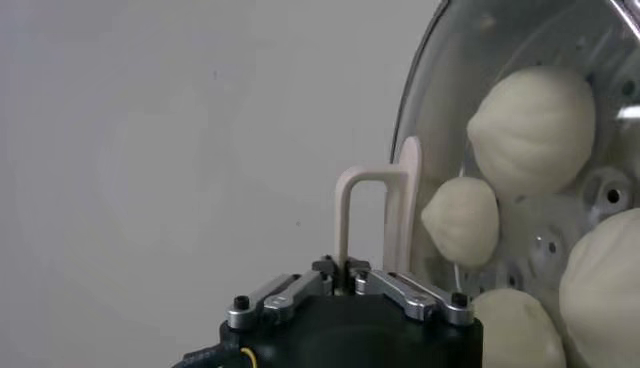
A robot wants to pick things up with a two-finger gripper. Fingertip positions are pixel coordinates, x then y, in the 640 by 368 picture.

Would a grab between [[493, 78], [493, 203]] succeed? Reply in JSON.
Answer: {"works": false, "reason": "slips"}

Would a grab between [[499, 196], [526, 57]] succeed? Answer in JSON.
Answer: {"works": false, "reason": "slips"}

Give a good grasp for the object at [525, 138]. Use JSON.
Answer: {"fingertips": [[516, 205], [548, 53]]}

